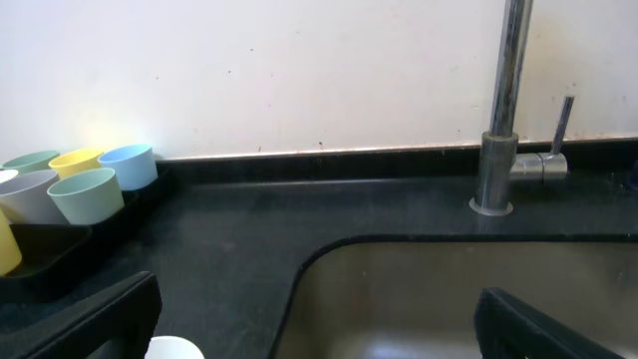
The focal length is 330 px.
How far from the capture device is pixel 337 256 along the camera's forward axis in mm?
348

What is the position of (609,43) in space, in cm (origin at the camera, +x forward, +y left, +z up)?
(40.7, -36.6, 17.5)

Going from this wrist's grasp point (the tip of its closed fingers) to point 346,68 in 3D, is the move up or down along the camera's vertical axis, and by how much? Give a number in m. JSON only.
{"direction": "up", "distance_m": 0.197}

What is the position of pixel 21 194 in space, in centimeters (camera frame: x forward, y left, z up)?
(40.5, 36.9, -1.5)

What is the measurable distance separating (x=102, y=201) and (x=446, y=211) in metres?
0.425

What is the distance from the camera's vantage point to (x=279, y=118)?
0.509 metres

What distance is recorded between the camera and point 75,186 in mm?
427

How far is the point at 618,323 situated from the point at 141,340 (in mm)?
413

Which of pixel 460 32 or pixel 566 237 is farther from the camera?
pixel 460 32

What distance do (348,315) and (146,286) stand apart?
276 millimetres

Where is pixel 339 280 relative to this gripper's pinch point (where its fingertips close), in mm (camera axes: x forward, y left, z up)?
(238, -22, -66)

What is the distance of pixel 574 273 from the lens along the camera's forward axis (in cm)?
31.9

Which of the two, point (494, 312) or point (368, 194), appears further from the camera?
point (368, 194)

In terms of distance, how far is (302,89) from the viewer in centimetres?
48.5

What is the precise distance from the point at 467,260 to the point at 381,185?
16.5 cm

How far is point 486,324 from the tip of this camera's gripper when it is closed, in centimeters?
4.9

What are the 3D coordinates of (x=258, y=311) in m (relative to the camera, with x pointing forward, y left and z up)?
(0.298, 0.054, -0.118)

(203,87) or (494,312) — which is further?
(203,87)

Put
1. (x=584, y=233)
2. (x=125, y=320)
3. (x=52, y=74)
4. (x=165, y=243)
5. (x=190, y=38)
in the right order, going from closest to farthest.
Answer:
1. (x=125, y=320)
2. (x=584, y=233)
3. (x=165, y=243)
4. (x=190, y=38)
5. (x=52, y=74)

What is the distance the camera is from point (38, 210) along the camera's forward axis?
16.60 inches

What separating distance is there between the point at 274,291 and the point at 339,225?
0.117 meters

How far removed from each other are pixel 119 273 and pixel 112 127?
0.992 ft

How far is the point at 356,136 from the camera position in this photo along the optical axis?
1.649 feet

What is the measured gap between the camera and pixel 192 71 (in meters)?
0.496

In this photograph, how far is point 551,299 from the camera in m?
0.322

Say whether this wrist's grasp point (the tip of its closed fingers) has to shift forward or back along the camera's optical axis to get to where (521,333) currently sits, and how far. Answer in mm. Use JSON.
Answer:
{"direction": "back", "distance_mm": 20}

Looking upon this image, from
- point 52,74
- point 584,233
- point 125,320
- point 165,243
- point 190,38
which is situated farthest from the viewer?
point 52,74
